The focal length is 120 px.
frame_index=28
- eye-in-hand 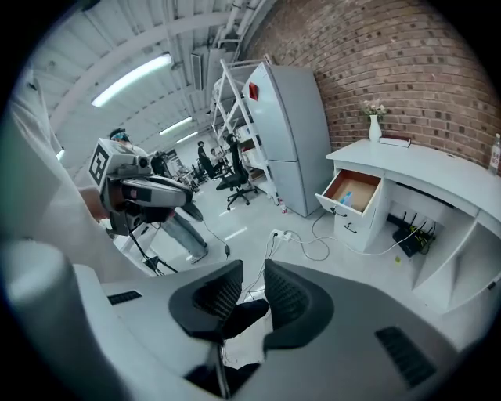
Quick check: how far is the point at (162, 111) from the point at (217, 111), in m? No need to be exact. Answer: 2.2
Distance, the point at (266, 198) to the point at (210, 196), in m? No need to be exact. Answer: 2.0
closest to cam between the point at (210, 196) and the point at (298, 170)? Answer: point at (298, 170)
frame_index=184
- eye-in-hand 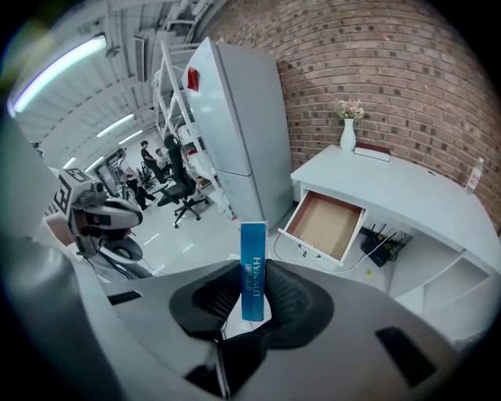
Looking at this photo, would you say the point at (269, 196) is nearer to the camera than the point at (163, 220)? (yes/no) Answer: yes
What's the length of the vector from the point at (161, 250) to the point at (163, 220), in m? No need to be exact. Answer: 0.8
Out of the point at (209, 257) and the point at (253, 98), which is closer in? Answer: point at (253, 98)
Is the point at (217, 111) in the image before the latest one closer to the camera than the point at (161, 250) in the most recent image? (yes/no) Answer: no
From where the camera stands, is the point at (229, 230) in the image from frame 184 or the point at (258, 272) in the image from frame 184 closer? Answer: point at (258, 272) in the image from frame 184
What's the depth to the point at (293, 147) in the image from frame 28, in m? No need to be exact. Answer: 1.0
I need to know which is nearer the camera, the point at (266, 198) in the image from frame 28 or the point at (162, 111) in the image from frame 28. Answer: point at (266, 198) in the image from frame 28
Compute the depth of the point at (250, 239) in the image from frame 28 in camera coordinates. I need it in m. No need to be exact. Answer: 1.5
